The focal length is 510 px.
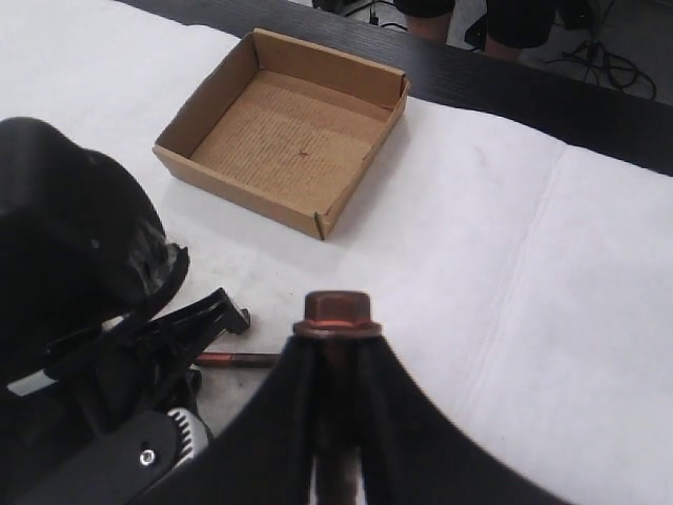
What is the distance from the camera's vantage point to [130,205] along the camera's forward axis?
0.196m

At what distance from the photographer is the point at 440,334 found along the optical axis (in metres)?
0.358

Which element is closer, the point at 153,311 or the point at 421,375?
the point at 153,311

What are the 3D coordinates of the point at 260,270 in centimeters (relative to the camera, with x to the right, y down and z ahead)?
(-5.8, 3.2, 39.3)

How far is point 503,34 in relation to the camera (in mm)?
988

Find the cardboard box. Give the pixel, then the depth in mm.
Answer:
(289,142), 452 mm

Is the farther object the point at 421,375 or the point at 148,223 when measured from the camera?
the point at 421,375

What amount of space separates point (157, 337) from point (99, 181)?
0.376 ft

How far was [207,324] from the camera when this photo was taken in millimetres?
271

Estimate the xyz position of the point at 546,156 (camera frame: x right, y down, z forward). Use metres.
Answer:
(0.170, -0.059, 0.422)

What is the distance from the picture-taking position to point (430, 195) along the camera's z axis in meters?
0.414

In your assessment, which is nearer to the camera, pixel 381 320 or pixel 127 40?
pixel 381 320

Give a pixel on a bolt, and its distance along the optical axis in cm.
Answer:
(337,309), 11.3 cm

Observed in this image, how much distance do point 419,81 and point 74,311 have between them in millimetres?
381

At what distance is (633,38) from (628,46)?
3.8cm

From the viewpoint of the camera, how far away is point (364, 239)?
40.0cm

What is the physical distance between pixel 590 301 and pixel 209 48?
412 millimetres

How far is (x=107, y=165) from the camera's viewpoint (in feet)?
0.625

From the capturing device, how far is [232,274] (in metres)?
0.394
